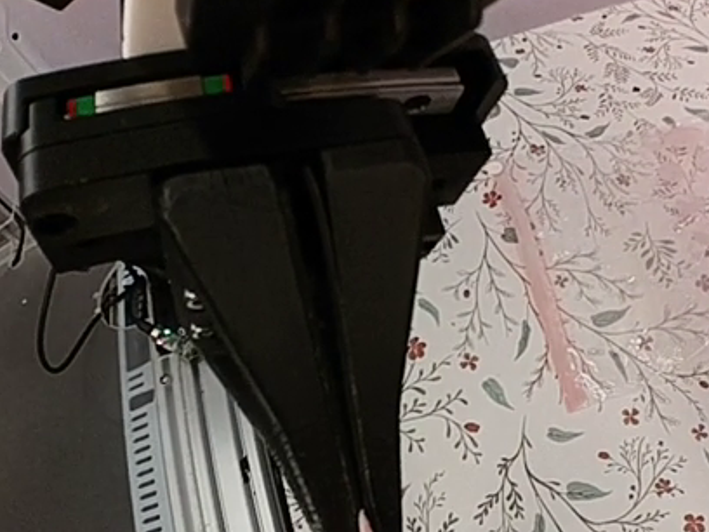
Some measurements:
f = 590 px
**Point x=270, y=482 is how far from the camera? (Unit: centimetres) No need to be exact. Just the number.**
44

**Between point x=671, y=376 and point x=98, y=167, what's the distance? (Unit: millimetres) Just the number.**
426

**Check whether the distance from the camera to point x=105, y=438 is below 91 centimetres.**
yes

